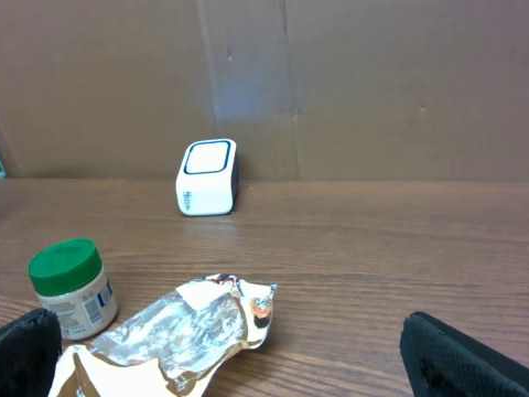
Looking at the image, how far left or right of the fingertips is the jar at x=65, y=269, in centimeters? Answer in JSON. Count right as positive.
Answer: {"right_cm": -15.6}
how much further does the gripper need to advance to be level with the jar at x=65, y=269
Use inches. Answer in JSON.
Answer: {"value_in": 7.8}
